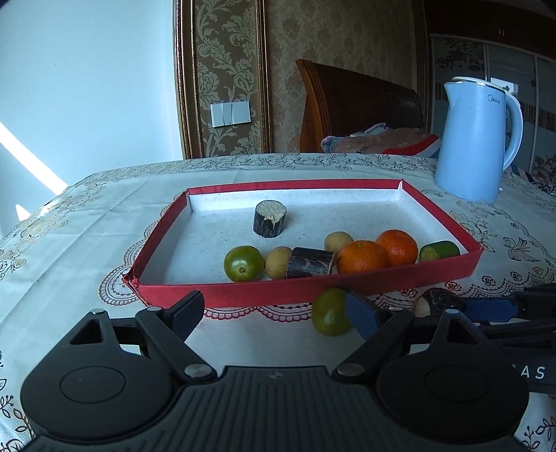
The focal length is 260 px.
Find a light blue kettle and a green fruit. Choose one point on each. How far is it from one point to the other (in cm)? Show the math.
Light blue kettle: pixel (473, 156), depth: about 35.7 cm
Green fruit: pixel (244, 263), depth: about 21.0 cm
Difference in the image plane: about 41.9 cm
Depth difference = 35.7 - 21.0 = 14.7 cm
Straight-line distance = sqrt(difference in the image plane^2 + depth difference^2) = sqrt(41.9^2 + 14.7^2) = 44.4 cm
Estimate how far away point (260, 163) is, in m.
0.573
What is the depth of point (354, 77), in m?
1.361
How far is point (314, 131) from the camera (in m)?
1.202
